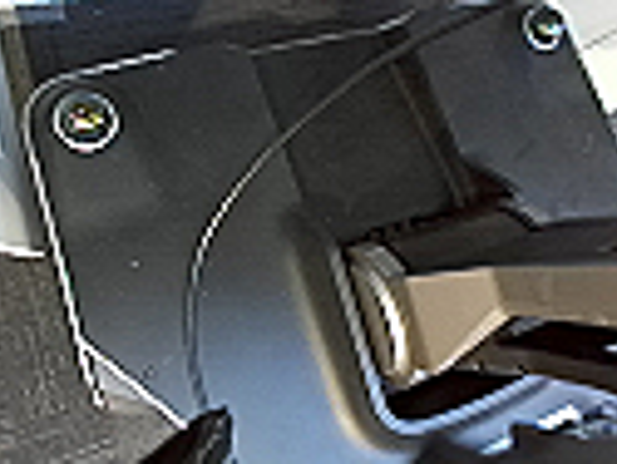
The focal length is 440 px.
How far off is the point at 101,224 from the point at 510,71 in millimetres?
495

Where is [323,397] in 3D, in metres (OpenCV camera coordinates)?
(0.013, 0.148, 0.392)

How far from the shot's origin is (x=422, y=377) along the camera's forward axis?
13.56 inches

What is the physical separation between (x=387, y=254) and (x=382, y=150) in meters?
0.183

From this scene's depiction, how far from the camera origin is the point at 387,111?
531 millimetres

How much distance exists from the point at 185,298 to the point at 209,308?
2.3 centimetres

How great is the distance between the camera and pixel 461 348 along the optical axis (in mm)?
294

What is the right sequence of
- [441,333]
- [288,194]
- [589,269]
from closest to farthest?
1. [589,269]
2. [441,333]
3. [288,194]

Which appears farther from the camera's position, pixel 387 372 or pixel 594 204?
pixel 594 204

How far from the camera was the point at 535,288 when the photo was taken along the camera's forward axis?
237 mm

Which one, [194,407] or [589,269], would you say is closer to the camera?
[589,269]

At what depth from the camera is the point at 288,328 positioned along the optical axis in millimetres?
401

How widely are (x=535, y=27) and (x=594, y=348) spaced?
46.5cm

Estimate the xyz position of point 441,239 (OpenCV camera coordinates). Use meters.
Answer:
(0.112, 0.006, 0.380)

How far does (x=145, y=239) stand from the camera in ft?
1.271

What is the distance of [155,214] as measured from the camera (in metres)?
0.394

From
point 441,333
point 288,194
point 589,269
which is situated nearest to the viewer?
point 589,269

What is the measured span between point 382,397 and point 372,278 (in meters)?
0.111

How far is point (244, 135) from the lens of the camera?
17.18 inches

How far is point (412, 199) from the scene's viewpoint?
50.2 centimetres

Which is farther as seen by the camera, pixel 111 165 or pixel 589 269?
pixel 111 165

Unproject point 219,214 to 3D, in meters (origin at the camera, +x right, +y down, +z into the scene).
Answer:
(-0.081, -0.016, 0.403)

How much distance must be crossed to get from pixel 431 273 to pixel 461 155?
242 millimetres
